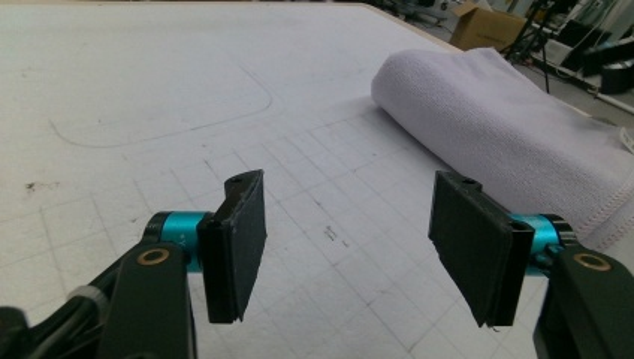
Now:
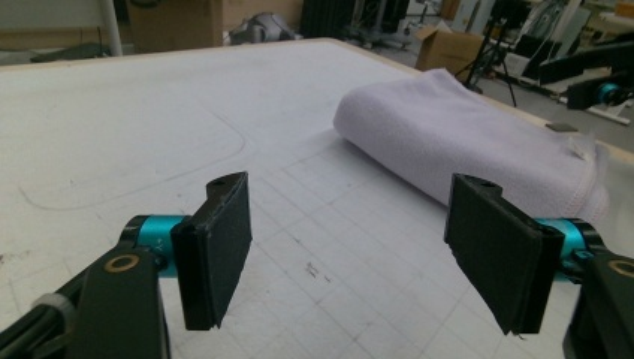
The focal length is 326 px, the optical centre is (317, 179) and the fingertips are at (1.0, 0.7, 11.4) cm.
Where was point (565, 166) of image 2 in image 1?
[613, 159]
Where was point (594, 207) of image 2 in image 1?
out of view
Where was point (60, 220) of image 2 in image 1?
[88, 157]
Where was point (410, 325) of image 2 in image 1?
[424, 298]
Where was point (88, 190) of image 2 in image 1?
[116, 131]
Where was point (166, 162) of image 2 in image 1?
[192, 111]
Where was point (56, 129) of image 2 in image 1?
[85, 67]
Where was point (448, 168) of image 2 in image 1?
[484, 147]
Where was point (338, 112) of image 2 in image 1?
[377, 79]
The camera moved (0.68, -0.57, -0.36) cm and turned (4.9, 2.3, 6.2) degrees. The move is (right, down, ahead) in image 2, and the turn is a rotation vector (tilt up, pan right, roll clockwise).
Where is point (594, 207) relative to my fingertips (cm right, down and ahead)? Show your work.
Same point in image 1: out of view, so can't triangulate
Depth by eye ≈ 19.0 cm
Right of the camera ≈ 16.4 cm
Down from the camera ≈ 1.6 cm
Offset = (right, down, depth) − fingertips = (16.4, 1.6, 19.0) − (1.0, 0.7, 11.4) = (15.4, 0.9, 7.6) cm
Would closing now pinch that exact spot? no
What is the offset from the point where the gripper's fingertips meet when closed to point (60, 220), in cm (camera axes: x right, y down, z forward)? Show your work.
Same point in image 1: (88, 157)
Lens distortion: small
Corrected for the turn = (88, 157) rotated by (-4.9, -2.3, -6.2) degrees = (68, 211)
Disparity in y = 211 − 220 = -9 px, too small to triangulate
Depth by eye ≈ 17.3 cm
Right of the camera ≈ -13.8 cm
Down from the camera ≈ 2.2 cm
Offset = (right, down, depth) − fingertips = (-13.8, 2.2, 17.3) − (1.0, 0.7, 11.4) = (-14.8, 1.5, 5.9) cm
Would closing now pinch that exact spot? no
